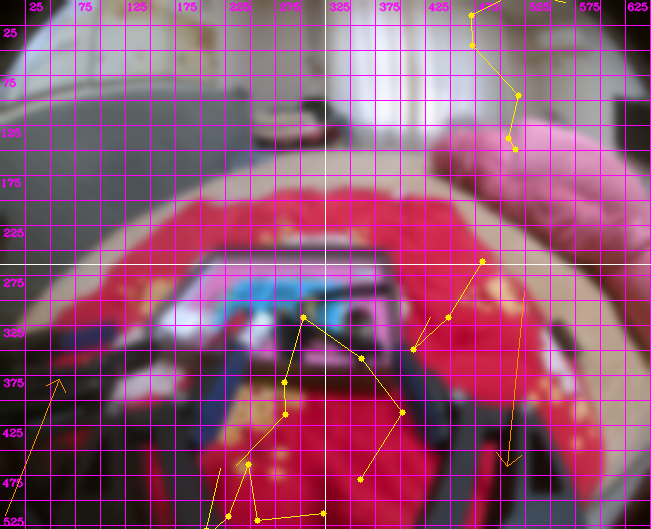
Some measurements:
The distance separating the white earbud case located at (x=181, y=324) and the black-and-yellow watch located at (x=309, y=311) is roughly 5.8 in.
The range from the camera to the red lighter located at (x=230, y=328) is 11.1 in.
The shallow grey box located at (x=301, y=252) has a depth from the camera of 16.3 in.
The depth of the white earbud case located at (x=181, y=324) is 9.9 in.
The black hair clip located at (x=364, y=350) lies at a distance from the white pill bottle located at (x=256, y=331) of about 4.5 in.
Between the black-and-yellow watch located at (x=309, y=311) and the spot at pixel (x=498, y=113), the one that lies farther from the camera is the spot at pixel (x=498, y=113).
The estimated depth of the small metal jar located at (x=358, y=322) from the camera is 9.8 in.
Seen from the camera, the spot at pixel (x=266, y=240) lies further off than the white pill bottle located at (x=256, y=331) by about 9.3 in.
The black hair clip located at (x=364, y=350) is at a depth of 9.1 in.
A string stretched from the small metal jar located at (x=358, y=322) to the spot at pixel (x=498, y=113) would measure 130.0 in.
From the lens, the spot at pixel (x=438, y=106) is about 80.4 in away.
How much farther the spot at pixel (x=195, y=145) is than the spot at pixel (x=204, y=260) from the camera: 25.8 in.
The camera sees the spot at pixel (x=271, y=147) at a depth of 69.9 in.
